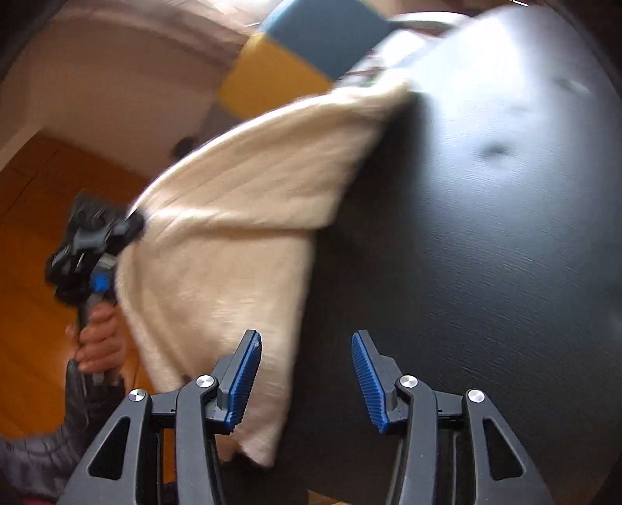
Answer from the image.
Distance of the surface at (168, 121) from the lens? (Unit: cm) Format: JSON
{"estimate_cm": 104.0}
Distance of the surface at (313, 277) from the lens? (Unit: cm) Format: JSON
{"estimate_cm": 23.2}
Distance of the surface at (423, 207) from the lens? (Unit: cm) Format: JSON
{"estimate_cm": 16.6}
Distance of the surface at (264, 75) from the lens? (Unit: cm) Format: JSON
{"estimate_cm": 71.2}
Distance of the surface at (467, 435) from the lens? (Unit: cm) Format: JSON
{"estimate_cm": 4.5}
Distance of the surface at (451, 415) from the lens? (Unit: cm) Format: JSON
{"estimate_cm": 5.6}
